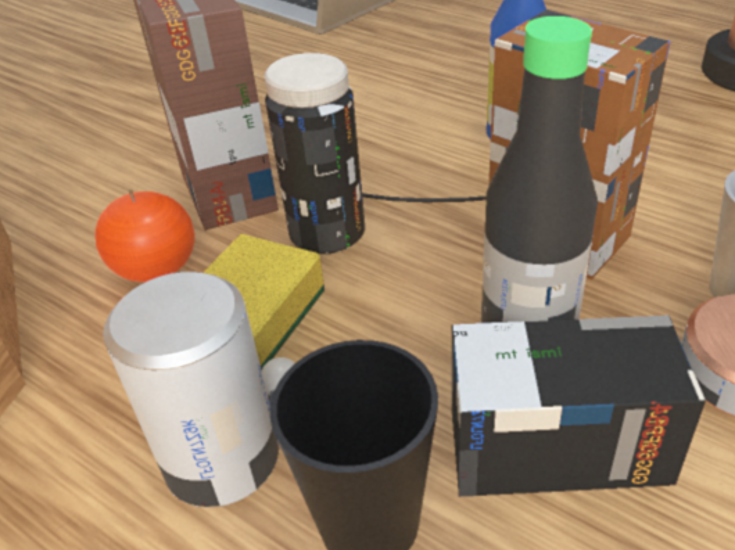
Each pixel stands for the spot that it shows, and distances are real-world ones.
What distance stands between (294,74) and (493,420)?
0.903 feet

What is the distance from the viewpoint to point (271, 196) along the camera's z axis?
61.9 cm

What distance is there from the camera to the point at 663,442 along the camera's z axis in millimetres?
375

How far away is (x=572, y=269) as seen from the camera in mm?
386

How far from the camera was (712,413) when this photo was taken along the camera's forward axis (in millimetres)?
437

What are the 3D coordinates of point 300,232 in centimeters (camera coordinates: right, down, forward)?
(-5.1, -3.3, 56.7)

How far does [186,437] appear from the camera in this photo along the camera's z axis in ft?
1.23

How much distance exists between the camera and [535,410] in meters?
0.36

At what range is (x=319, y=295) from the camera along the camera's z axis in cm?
54.3

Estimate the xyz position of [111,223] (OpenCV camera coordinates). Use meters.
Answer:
(-0.178, -0.036, 0.533)

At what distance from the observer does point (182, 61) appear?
0.53 m

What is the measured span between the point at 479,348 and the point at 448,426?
78 millimetres

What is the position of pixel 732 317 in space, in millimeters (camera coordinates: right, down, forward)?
(233, 28, 449)

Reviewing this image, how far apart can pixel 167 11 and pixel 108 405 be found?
0.27 m

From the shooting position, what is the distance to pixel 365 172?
0.67 metres
